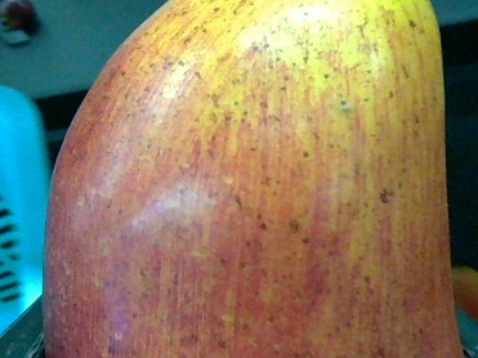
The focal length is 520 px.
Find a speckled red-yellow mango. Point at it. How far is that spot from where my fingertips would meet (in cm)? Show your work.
Where the fingertips would meet: pixel (240, 294), depth ≈ 10.0 cm
Speckled red-yellow mango: pixel (251, 187), depth ≈ 5.9 cm
Forward = object depth − fingertip depth = 5.9 − 10.0 = -4.1 cm
Right of the fingertips ≈ -0.2 cm
Down from the fingertips ≈ -2.2 cm
Distance = √(forward² + right² + down²) = √((-4.1)² + (-0.2)² + (-2.2)²) = 4.7 cm
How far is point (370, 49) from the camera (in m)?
0.064
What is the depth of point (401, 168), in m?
0.062
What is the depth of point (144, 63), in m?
0.068
